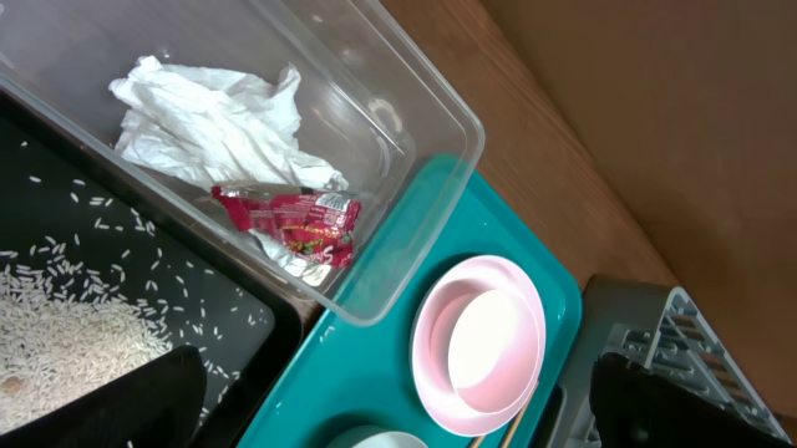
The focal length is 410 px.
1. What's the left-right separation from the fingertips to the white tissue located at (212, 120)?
Around 0.127 metres to the left.
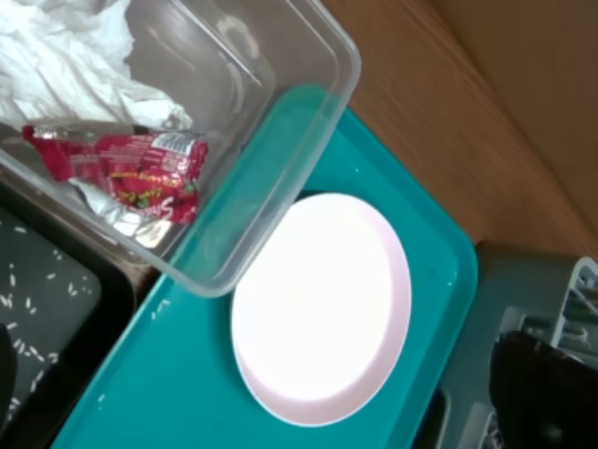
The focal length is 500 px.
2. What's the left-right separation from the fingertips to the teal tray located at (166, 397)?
Around 0.063 metres to the left.
